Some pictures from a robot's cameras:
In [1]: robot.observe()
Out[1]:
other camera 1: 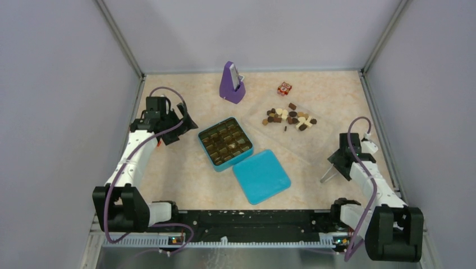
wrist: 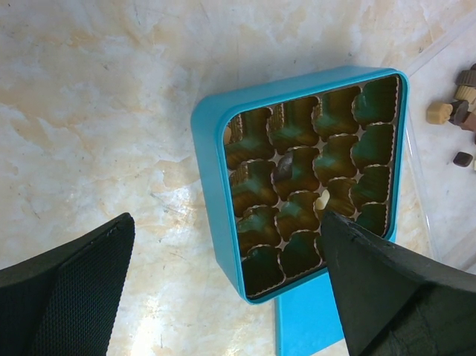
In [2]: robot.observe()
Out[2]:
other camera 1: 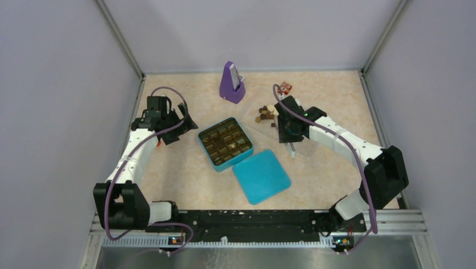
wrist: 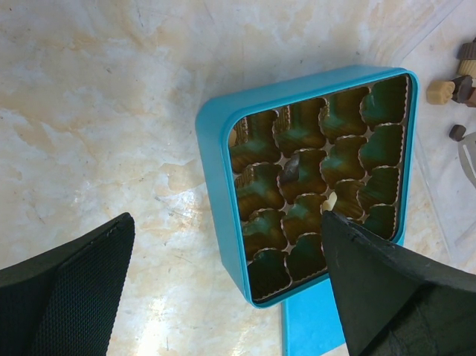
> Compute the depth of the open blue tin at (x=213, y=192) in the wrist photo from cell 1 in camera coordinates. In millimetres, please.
264
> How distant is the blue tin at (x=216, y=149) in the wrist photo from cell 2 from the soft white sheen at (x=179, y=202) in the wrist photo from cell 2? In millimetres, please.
75
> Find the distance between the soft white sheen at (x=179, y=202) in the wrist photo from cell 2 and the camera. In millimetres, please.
282
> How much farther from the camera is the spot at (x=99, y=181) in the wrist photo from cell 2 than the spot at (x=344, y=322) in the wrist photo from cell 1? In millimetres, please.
125
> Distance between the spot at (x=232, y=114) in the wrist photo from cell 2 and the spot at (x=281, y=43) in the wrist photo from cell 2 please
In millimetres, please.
98
